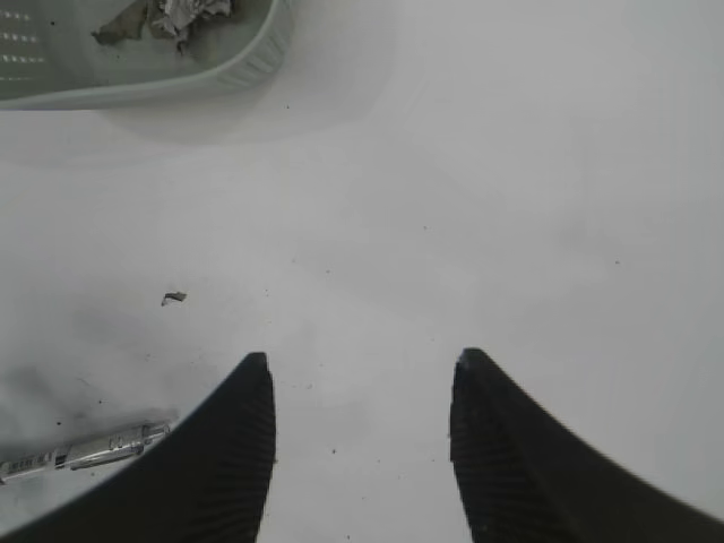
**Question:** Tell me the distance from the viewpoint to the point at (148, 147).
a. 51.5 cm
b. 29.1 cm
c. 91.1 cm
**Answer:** b.

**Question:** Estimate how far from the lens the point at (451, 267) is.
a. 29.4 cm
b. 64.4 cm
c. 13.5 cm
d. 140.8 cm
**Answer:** a.

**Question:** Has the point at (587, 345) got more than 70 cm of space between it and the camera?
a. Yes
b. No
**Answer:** b.

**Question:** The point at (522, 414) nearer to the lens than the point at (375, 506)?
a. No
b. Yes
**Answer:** b.

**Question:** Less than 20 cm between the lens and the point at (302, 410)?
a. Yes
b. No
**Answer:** b.

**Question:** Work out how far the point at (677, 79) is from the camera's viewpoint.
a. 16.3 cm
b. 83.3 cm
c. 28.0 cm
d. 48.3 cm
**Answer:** c.

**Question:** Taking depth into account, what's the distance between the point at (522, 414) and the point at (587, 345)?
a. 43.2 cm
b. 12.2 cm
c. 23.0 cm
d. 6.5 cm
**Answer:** c.

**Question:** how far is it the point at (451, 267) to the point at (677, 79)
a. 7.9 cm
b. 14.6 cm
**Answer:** b.

